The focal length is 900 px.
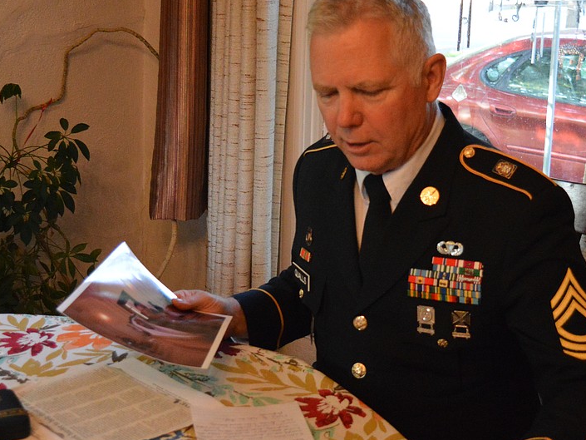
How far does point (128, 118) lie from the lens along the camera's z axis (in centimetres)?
296

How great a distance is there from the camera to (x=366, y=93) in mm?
1440

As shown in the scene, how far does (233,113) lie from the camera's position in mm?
2605

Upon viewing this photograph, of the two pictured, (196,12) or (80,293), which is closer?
(80,293)

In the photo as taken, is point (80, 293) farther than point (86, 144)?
No

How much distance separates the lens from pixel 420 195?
151 cm

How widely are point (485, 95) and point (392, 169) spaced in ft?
3.17

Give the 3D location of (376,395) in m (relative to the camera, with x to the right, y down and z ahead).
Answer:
(0.14, 0.29, 1.51)

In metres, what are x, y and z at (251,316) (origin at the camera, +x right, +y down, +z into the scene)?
(-0.08, 0.18, 1.68)

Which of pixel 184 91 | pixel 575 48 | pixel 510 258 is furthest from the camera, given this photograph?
pixel 184 91

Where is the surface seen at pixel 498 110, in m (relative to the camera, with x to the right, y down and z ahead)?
(0.55, -0.29, 2.41)

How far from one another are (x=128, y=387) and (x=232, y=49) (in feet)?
4.58

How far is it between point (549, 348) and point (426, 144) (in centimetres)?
43

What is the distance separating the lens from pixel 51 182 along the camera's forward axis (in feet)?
8.21

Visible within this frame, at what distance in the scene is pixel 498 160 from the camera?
1.51 metres

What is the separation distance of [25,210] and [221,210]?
572mm

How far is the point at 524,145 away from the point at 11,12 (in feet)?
4.79

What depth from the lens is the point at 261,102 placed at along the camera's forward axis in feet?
8.40

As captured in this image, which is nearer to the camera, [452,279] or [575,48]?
[452,279]

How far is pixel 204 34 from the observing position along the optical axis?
264cm

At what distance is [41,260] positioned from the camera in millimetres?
2711

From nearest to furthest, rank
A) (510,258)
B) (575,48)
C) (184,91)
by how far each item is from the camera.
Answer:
(510,258) < (575,48) < (184,91)

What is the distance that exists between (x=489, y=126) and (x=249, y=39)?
0.71m
